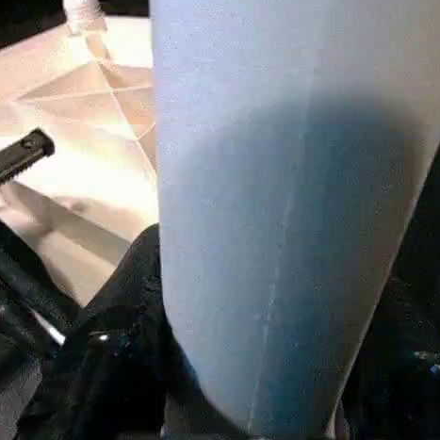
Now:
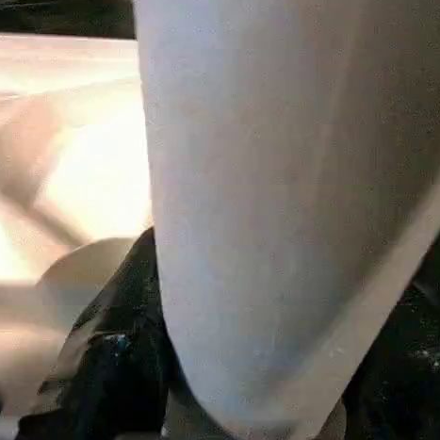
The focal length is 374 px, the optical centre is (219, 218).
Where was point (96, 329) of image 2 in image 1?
on the gripper
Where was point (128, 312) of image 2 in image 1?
on the gripper
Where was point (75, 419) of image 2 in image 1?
on the gripper
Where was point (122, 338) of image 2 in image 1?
on the gripper
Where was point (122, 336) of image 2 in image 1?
on the gripper
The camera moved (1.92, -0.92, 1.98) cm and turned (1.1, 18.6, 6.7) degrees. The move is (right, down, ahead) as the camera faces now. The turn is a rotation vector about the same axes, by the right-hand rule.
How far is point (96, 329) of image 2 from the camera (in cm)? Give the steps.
Match in image 1: it moves with the camera, so can't triangulate
Depth ≈ 6.6 cm
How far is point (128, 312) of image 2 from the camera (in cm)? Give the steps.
Match in image 1: it moves with the camera, so can't triangulate
Depth ≈ 6.9 cm
